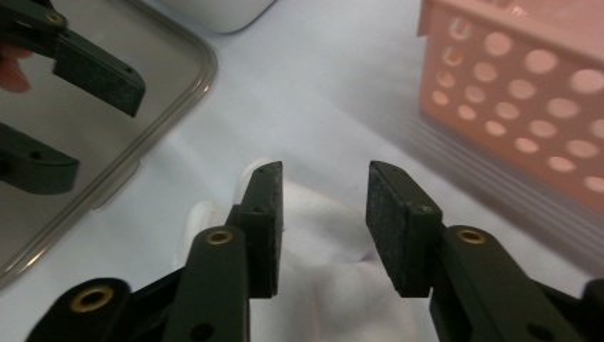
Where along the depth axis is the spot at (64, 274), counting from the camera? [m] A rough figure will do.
The depth is 0.19 m.

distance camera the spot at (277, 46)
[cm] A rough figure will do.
Around 23 cm.

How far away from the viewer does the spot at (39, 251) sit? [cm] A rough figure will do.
It's roughly 20 cm from the lens.

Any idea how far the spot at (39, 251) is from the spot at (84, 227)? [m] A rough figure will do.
~0.03 m

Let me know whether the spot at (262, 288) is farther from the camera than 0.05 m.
yes

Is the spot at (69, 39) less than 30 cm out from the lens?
yes

